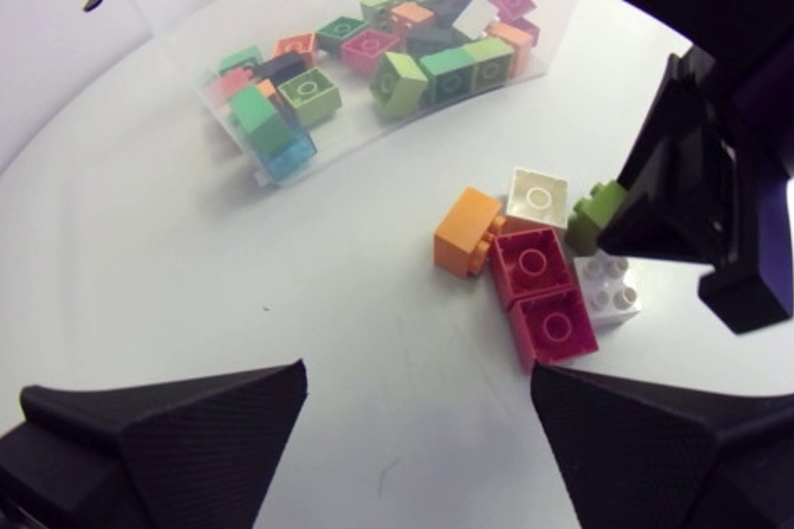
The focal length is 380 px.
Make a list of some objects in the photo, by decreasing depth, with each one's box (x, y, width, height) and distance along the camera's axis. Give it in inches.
- teal toy brick: [463, 37, 51, 55], 8.4 in
- teal toy brick: [420, 47, 55, 59], 8.2 in
- orange toy brick: [487, 22, 48, 55], 8.1 in
- teal toy brick: [371, 52, 59, 67], 7.7 in
- white toy brick: [505, 168, 66, 67], 7.2 in
- red toy brick: [490, 228, 84, 81], 7.0 in
- white toy brick: [453, 0, 46, 40], 6.8 in
- teal toy brick: [277, 69, 65, 59], 6.7 in
- white toy brick: [574, 254, 67, 73], 6.6 in
- teal toy brick: [564, 180, 64, 75], 6.5 in
- orange toy brick: [435, 188, 70, 89], 6.5 in
- green toy brick: [230, 86, 64, 70], 6.5 in
- red toy brick: [509, 289, 89, 84], 6.4 in
- red toy brick: [341, 29, 60, 48], 6.4 in
- clear plastic container: [131, 0, 445, 183], 6.3 in
- teal toy brick: [316, 17, 52, 38], 5.6 in
- orange toy brick: [274, 34, 43, 35], 5.5 in
- green toy brick: [218, 45, 44, 29], 5.1 in

